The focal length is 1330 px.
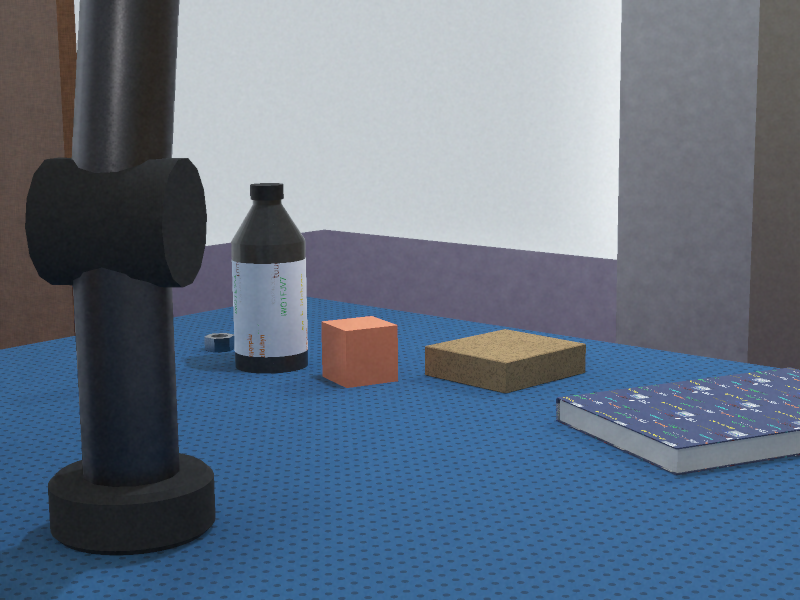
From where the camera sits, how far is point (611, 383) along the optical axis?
114.0cm

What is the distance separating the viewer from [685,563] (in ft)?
2.394

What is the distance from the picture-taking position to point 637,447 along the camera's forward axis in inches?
36.50

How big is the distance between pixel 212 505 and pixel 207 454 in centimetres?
16.0

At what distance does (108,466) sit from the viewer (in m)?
0.760

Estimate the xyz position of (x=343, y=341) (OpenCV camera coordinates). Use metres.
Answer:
(-0.048, 0.035, 1.131)

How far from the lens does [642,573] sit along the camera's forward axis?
0.716 m

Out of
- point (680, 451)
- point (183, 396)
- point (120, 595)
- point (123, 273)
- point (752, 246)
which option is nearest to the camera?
point (120, 595)

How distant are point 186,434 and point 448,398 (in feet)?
0.733

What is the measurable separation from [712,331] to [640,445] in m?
2.196

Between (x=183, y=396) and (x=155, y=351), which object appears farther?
(x=183, y=396)

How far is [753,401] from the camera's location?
1.000 m

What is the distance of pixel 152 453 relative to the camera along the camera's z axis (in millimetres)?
764

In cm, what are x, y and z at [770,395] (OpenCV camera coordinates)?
(28.3, 7.3, 101.7)

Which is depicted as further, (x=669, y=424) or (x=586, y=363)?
(x=586, y=363)

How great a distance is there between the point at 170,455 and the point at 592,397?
37.1cm

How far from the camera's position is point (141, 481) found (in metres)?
0.763
